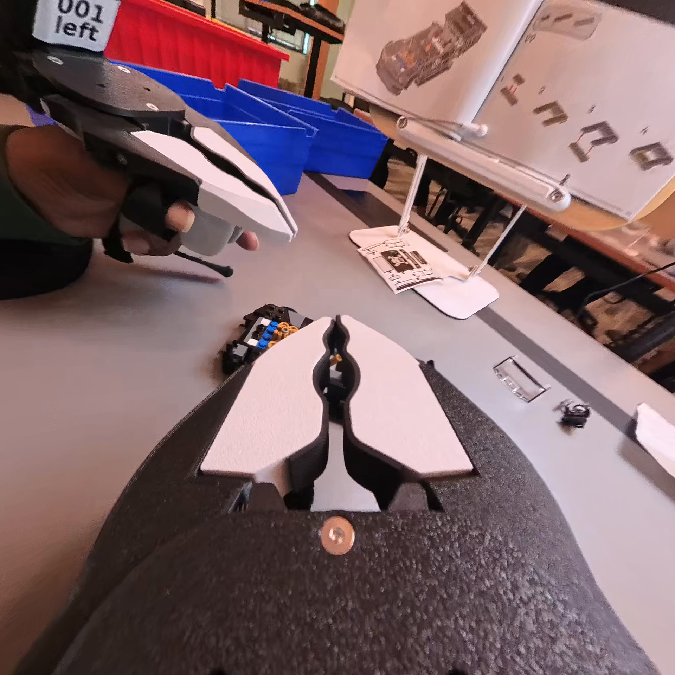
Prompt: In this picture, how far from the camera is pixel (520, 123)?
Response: 28.9 cm.

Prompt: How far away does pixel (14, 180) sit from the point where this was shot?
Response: 16.3 cm.

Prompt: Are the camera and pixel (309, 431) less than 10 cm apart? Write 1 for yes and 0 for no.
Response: 1

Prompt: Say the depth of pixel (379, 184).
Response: 249.3 cm.

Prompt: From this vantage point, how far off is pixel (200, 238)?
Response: 18.5 cm.

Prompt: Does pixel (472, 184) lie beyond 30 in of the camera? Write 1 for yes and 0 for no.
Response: 1

